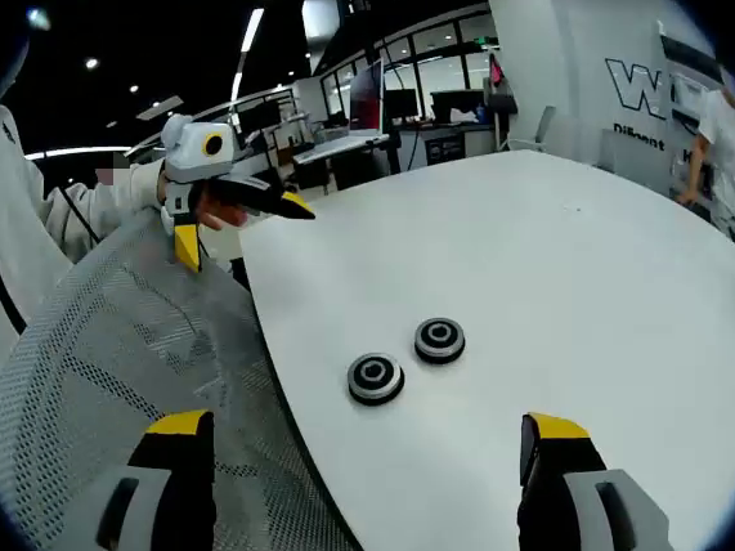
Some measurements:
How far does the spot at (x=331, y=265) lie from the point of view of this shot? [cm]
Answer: It's roughly 32 cm from the lens.
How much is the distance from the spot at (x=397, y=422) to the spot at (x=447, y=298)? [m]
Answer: They're about 0.12 m apart.
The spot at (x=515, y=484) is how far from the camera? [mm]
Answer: It's roughly 108 mm from the lens.
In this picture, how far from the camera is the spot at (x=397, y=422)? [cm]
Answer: Maybe 16 cm.
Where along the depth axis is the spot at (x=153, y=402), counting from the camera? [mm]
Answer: Somewhere near 112 mm.
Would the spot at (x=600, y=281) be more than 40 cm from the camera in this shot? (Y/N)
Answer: N
